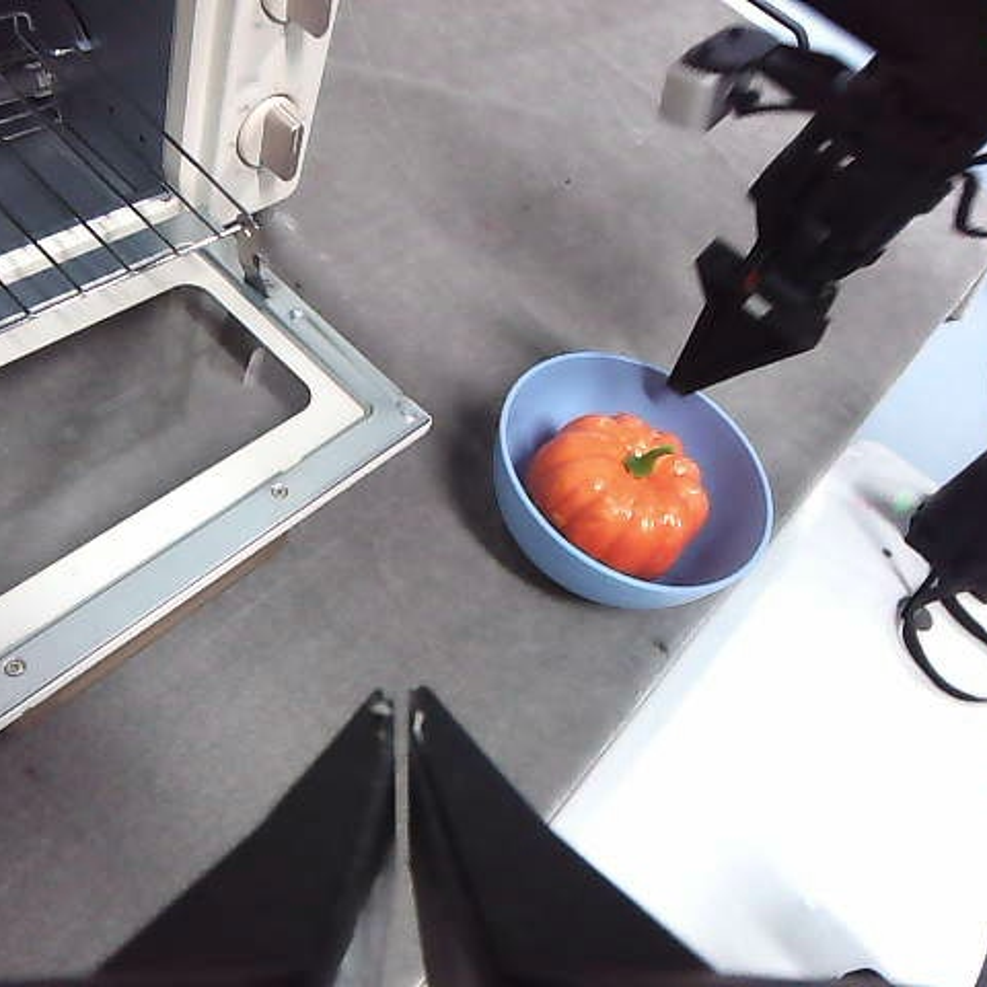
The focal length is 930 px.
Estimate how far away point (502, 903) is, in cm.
7.2
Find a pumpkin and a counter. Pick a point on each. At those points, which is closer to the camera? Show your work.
Pumpkin: pixel (619, 490), depth ≈ 43.7 cm
Counter: pixel (408, 186), depth ≈ 59.4 cm
Depths: 43.7 < 59.4
Closer: pumpkin
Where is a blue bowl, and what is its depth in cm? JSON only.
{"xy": [541, 424], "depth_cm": 47.6}
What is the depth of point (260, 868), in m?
0.08
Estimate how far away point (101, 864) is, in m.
0.33
